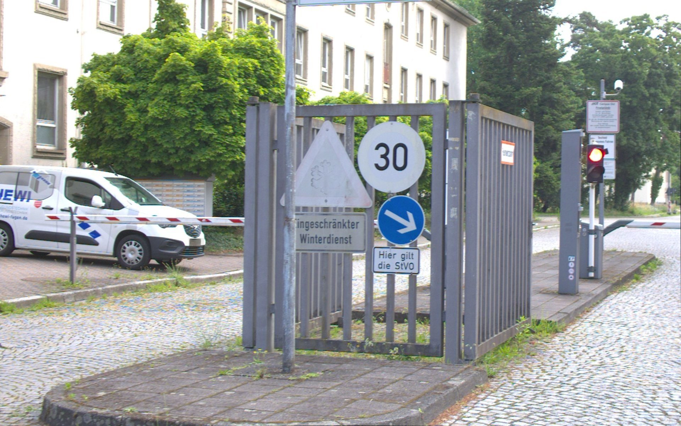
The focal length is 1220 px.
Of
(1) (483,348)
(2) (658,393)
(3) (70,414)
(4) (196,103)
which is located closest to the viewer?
(3) (70,414)

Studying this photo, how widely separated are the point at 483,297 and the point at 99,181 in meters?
15.1

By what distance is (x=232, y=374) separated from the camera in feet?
28.6

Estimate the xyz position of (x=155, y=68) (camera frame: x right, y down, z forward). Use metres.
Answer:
(-4.04, -3.09, 26.93)

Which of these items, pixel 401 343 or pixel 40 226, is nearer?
pixel 401 343

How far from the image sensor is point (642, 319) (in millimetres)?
14564

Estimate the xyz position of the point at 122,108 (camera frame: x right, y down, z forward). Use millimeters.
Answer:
(-4765, -2191, 26812)

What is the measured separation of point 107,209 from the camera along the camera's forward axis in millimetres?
22358

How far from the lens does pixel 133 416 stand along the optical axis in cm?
720

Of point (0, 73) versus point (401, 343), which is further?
point (0, 73)

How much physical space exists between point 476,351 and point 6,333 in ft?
18.9

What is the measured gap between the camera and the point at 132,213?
22.2 m

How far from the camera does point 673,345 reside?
1225 cm

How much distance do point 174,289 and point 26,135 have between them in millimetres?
10395

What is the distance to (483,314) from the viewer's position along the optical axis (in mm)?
9988

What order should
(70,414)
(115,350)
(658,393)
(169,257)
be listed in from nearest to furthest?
(70,414) < (658,393) < (115,350) < (169,257)

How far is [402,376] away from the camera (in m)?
9.51

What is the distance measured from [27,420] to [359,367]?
8.59 feet

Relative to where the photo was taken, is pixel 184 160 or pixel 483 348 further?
pixel 184 160

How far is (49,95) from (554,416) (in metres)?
23.2

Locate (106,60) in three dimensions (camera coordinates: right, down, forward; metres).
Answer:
(-5.46, -3.47, 28.61)

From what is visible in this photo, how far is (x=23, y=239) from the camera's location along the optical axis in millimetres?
22952

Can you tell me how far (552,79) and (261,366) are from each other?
202 feet
